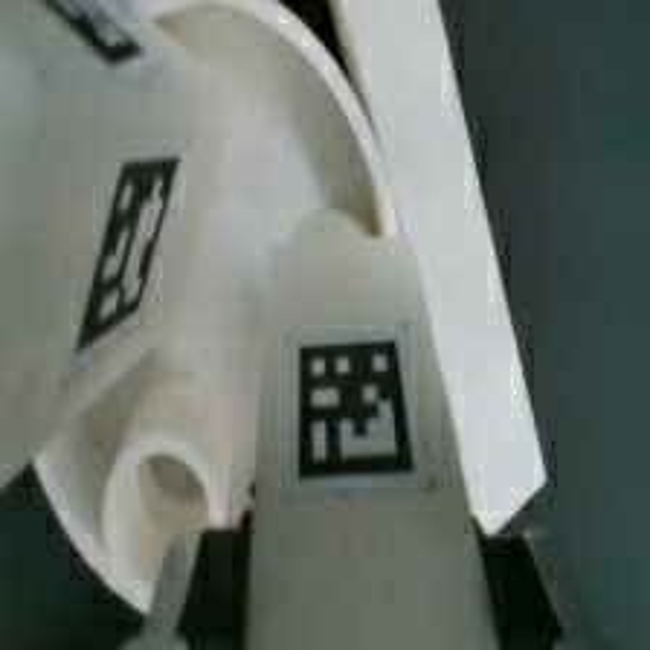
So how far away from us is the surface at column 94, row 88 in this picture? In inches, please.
2.4 inches
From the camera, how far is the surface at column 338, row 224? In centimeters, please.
13.1 centimeters
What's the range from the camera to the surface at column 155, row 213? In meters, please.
0.090 meters
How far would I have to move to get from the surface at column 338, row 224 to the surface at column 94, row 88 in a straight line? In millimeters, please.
78 millimeters
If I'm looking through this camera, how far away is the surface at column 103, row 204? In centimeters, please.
7.1 centimeters
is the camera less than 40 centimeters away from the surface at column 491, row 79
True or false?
True
